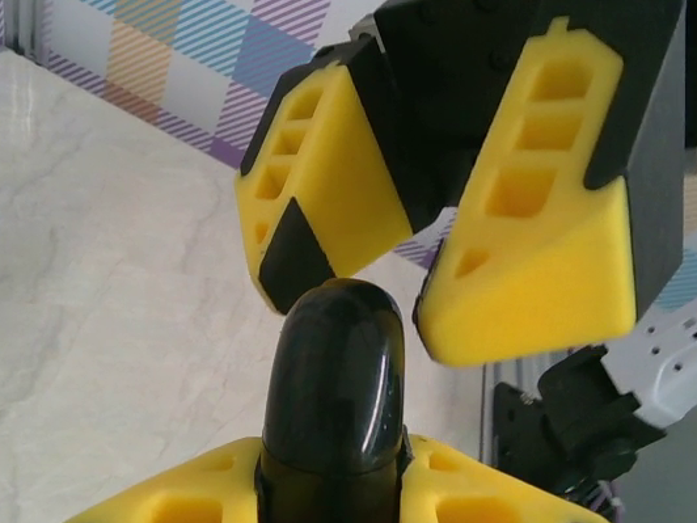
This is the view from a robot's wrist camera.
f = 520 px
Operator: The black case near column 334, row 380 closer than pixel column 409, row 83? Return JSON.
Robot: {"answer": true}
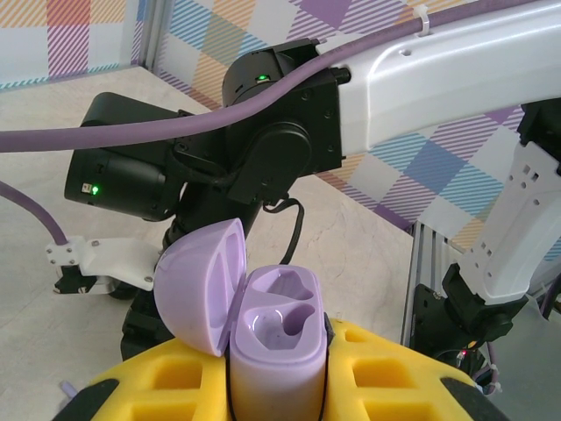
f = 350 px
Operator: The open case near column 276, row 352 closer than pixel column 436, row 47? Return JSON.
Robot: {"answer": true}
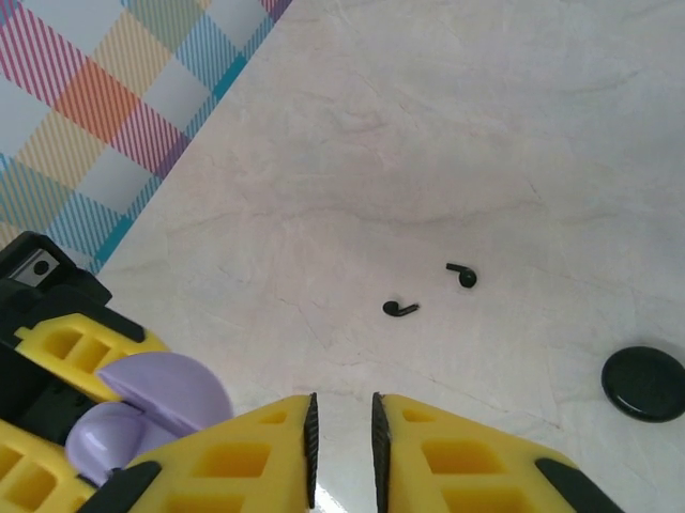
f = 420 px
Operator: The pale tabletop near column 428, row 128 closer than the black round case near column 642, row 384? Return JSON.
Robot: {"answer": false}
